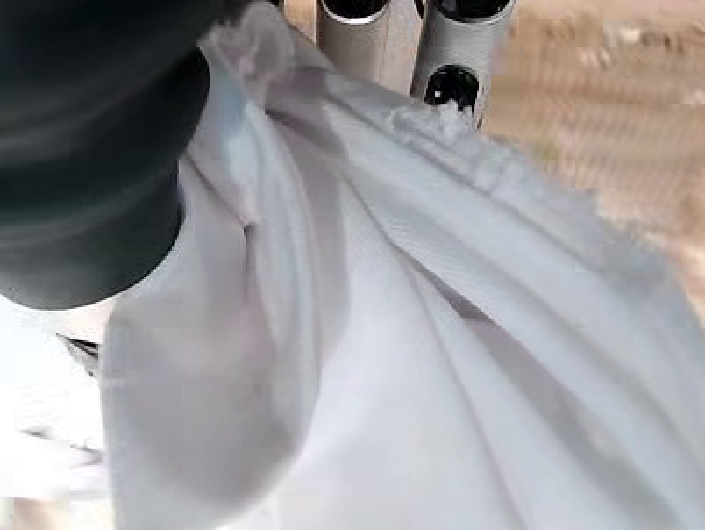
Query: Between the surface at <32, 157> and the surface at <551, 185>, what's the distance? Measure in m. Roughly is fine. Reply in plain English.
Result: Estimated: 0.09 m.
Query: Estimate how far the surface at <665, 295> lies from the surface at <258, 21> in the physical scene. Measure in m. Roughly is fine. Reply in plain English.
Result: 0.09 m or so.
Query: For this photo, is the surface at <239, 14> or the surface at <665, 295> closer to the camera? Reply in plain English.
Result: The closer one is the surface at <239, 14>.
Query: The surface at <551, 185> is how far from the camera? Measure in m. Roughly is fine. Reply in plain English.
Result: Looks like 0.11 m.
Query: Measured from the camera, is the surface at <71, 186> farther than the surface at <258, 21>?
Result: no
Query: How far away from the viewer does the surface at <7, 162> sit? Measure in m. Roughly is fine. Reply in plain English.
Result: I'd say 0.06 m.
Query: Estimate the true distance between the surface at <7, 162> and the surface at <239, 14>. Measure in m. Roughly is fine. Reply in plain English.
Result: They're about 0.05 m apart.
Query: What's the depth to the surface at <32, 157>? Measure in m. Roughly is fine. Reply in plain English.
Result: Looks like 0.06 m.
